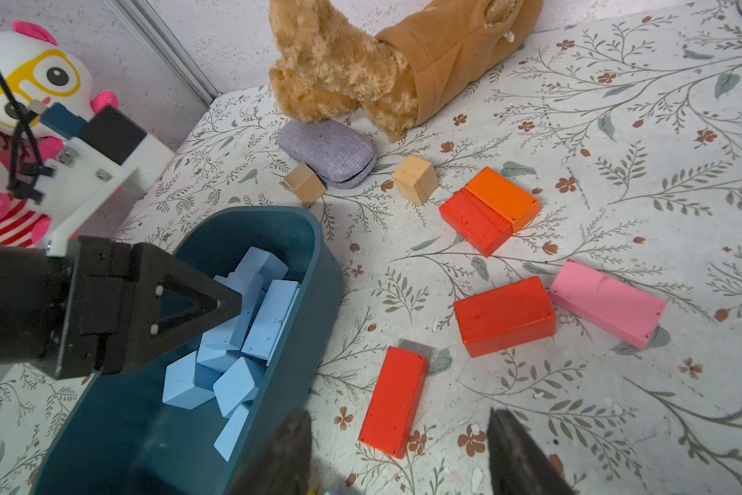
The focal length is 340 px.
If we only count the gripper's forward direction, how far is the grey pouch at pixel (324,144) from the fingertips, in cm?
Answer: Approximately 31.3 centimeters.
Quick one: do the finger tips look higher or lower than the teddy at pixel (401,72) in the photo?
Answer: In the photo, the finger tips appear lower than the teddy at pixel (401,72).
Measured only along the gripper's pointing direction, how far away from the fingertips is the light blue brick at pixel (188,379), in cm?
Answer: The light blue brick at pixel (188,379): 13.5 centimeters.
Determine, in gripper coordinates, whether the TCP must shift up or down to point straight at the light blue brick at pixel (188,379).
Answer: For pointing at the light blue brick at pixel (188,379), the required vertical shift in gripper coordinates is down.
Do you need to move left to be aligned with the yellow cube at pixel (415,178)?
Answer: No
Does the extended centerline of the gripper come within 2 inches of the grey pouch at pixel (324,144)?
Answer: No
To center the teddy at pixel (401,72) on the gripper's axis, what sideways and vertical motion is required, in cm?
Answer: Aligning the claw with the teddy at pixel (401,72) in the end effector's frame takes 0.1 centimeters to the left and 7.3 centimeters up.
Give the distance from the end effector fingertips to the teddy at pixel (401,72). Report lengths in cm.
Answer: The fingertips are 30.5 centimeters from the teddy at pixel (401,72).
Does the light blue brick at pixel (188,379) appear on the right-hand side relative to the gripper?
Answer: No
